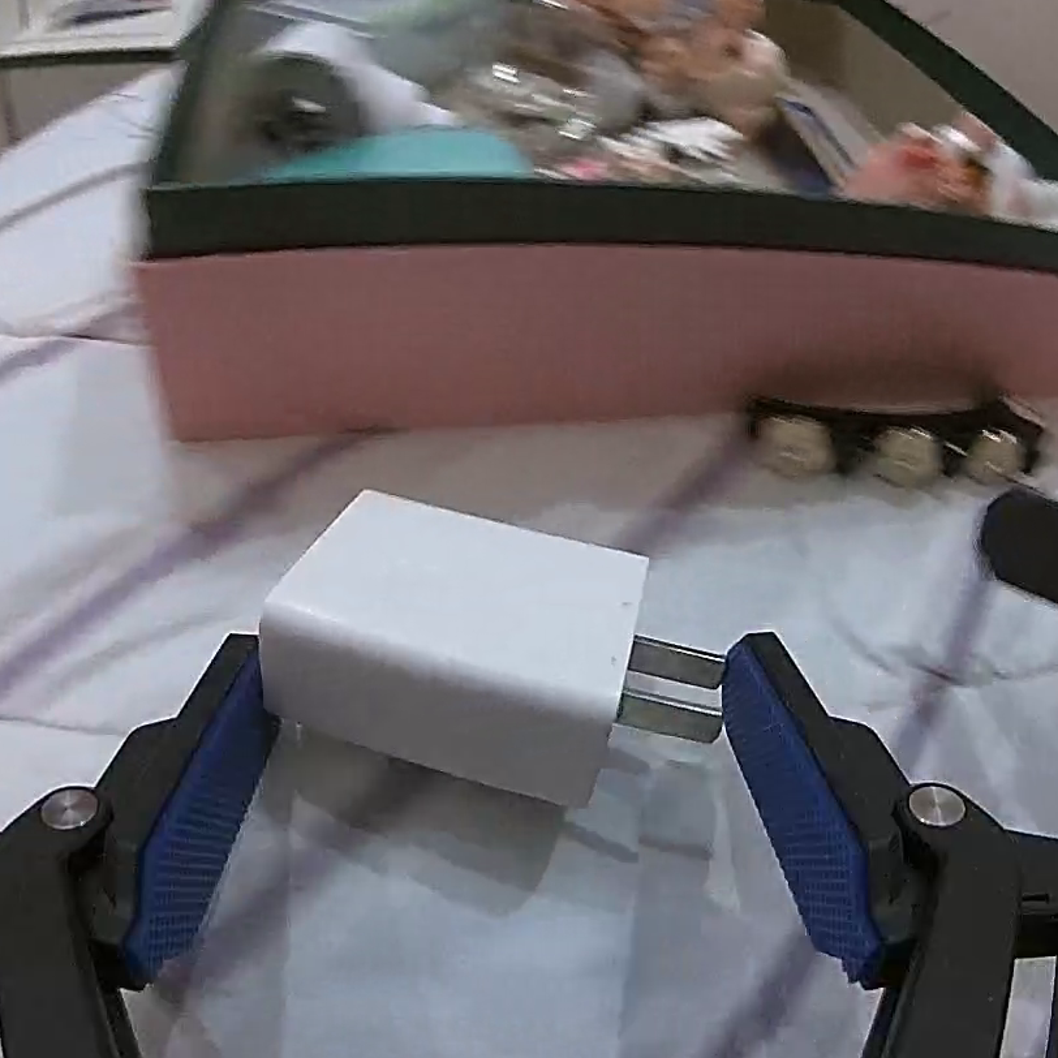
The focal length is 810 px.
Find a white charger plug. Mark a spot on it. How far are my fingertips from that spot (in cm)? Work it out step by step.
Where the fingertips would meet: pixel (492, 646), depth ~ 13.1 cm
White charger plug: pixel (473, 648), depth ~ 10.1 cm
Ahead = object depth - fingertip depth = 10.1 - 13.1 = -3.0 cm
Right of the fingertips ~ -0.2 cm
Down from the fingertips ~ -0.8 cm
Distance = sqrt(ahead**2 + right**2 + down**2) = sqrt((-3.0)**2 + (-0.2)**2 + (-0.8)**2) = 3.1 cm
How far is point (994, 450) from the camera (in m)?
0.180
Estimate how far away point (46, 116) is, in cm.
100.1
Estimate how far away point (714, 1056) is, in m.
0.091
